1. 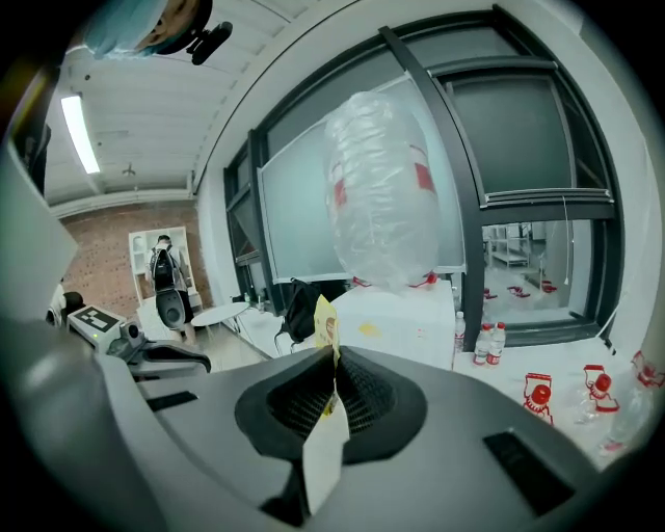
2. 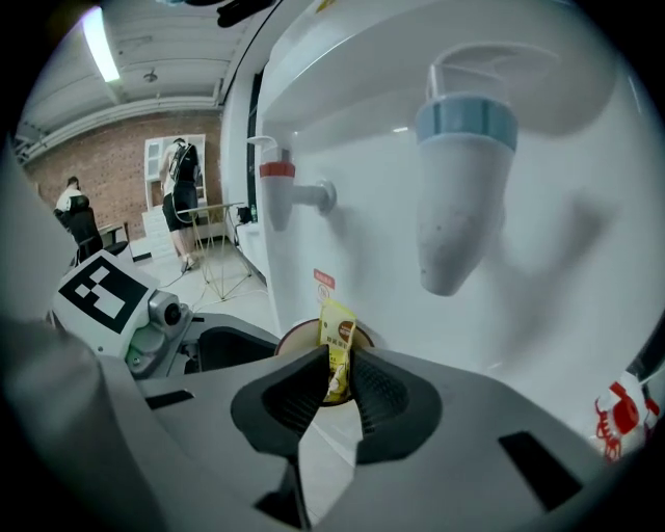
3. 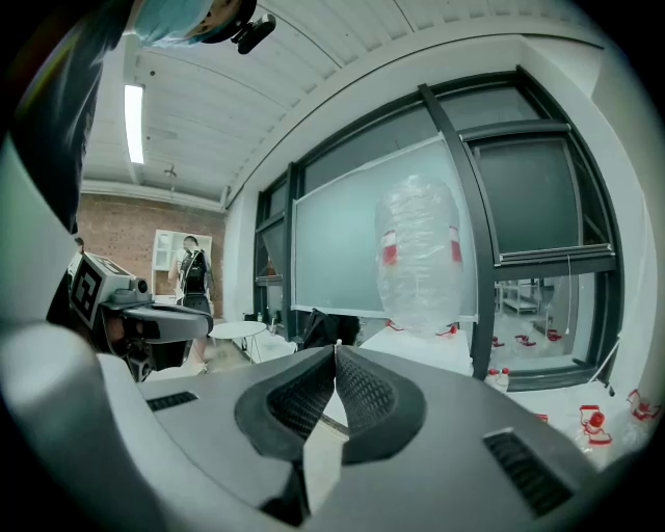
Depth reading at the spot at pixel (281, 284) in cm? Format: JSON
{"estimate_cm": 198.3}

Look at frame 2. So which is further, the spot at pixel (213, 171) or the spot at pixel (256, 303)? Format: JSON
{"estimate": "spot at pixel (213, 171)"}

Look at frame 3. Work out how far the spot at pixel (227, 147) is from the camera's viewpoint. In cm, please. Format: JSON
{"estimate_cm": 177.8}

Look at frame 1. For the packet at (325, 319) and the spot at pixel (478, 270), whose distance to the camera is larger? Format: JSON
{"estimate": "spot at pixel (478, 270)"}

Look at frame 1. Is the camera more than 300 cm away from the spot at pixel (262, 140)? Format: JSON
{"estimate": false}

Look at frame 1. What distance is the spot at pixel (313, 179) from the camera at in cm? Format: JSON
{"estimate_cm": 118.5}

